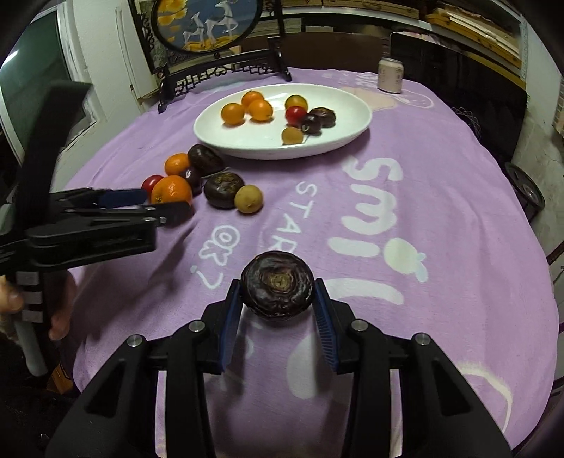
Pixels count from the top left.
Q: I need to know which of pixel (276, 330) and pixel (366, 180) is farther from the camera.
A: Pixel (366, 180)
Q: Depth comparison between pixel (460, 294) and pixel (194, 88): which is farther?
A: Pixel (194, 88)
Q: Find the distance between pixel (157, 112) and the camera. I need it in metres. A rough figure will do.
A: 0.49 metres
